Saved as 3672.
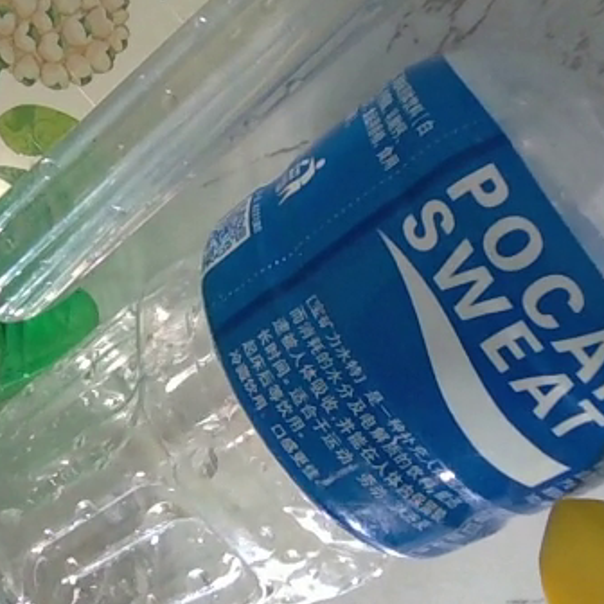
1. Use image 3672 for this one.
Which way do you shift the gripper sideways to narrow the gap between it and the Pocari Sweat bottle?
right
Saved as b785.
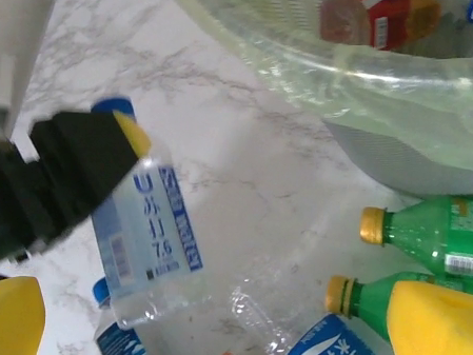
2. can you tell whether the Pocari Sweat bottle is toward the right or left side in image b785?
left
